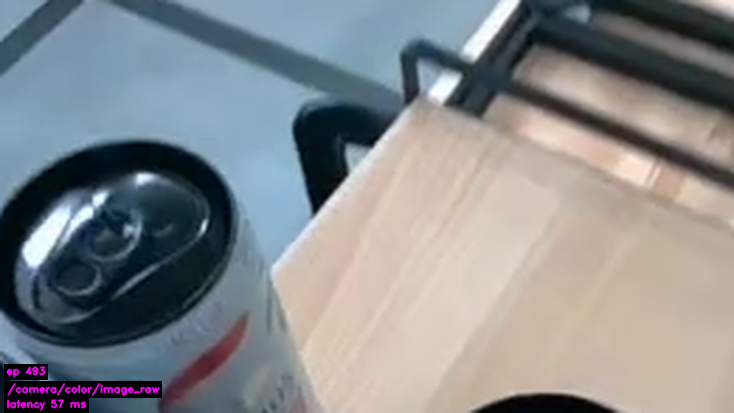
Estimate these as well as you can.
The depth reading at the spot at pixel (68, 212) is 211 millimetres.
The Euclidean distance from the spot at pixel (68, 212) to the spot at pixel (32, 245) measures 11 millimetres.
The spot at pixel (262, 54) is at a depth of 1910 millimetres.
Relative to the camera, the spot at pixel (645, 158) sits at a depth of 575 millimetres.
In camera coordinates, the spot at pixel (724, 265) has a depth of 364 millimetres.
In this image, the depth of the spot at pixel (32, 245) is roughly 207 millimetres.
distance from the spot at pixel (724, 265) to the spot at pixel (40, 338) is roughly 274 millimetres
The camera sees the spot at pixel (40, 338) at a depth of 192 millimetres.
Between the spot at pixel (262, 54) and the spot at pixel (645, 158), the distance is 1412 millimetres.
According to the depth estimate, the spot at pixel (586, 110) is 603 millimetres from the camera.
